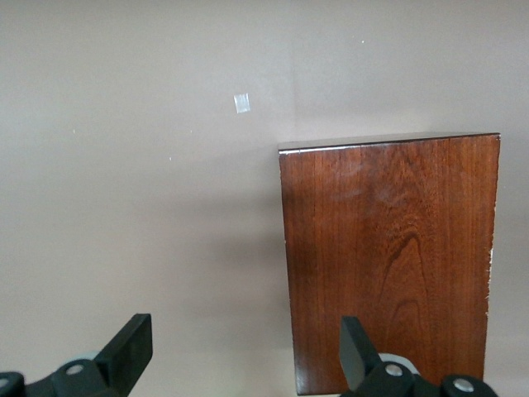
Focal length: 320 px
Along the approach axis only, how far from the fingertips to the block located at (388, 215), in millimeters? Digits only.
225
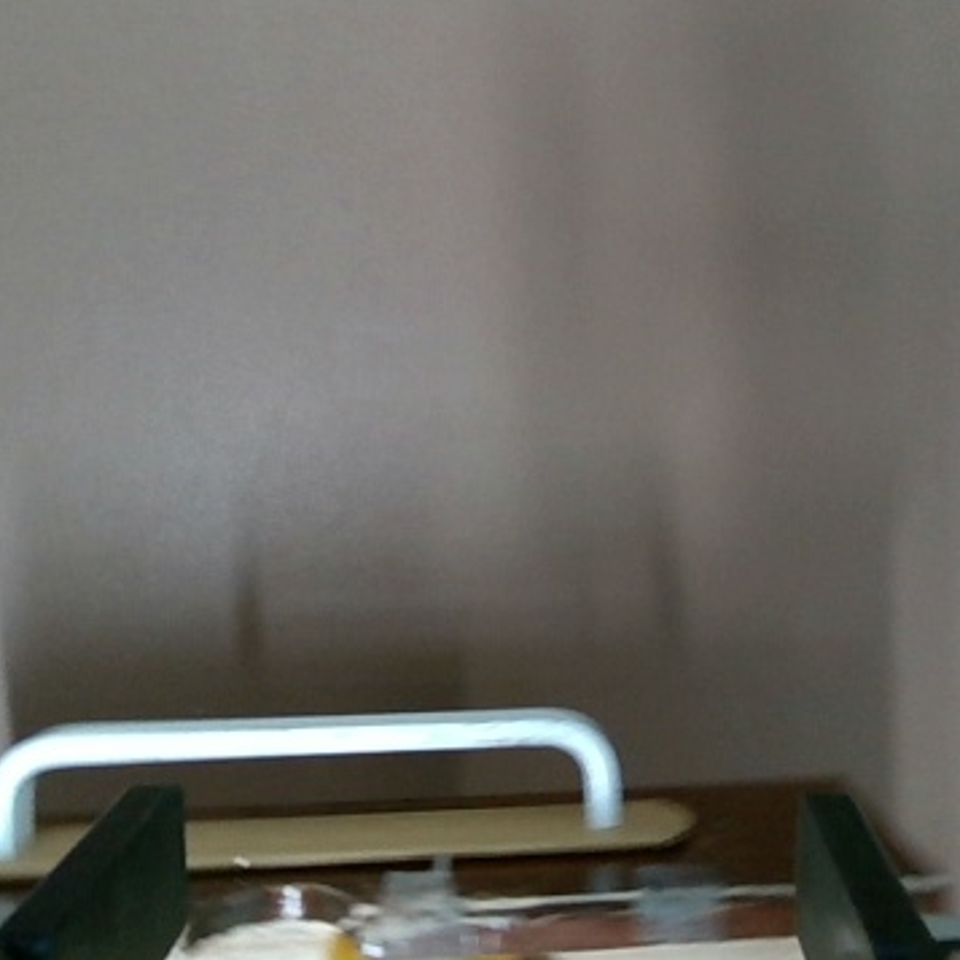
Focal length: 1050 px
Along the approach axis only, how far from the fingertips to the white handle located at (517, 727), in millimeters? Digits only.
120
